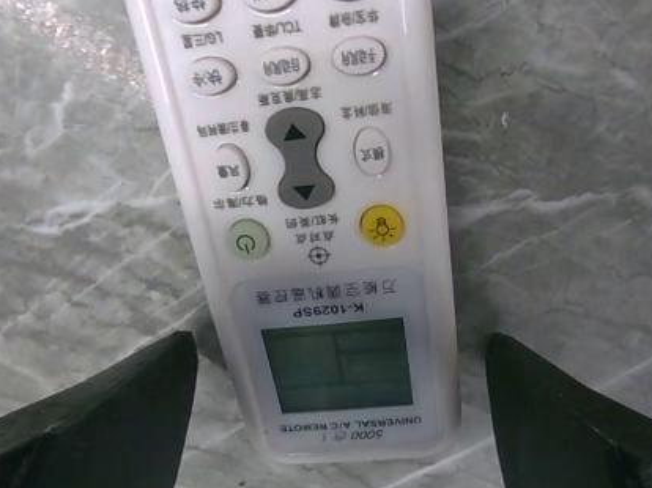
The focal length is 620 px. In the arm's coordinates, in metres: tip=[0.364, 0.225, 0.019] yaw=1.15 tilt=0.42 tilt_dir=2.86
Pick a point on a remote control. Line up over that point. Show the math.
Remote control: pixel (279, 11)
Where the gripper would land: (337, 349)
Gap right in the image ≈ -0.006 m
Gap up in the image ≈ 0.076 m
Image right, in the arm's axes = (cos(yaw), sin(yaw)) = (cos(1.15), sin(1.15)) = (0.408, 0.913)
Image up, in the arm's axes = (-sin(yaw), cos(yaw)) = (-0.913, 0.408)
Move = gap right × image right + gap up × image up = -0.006 × (0.408, 0.913) + 0.076 × (-0.913, 0.408) = (-0.072, 0.026) m
New position = tip + move = (0.364, 0.225) + (-0.072, 0.026) = (0.292, 0.251) m
Distance to move = √((-0.072)² + 0.026²) = 0.077 m
Lined up before the move (within 0.02 m)? 0.077 ≥ 0.02, so no
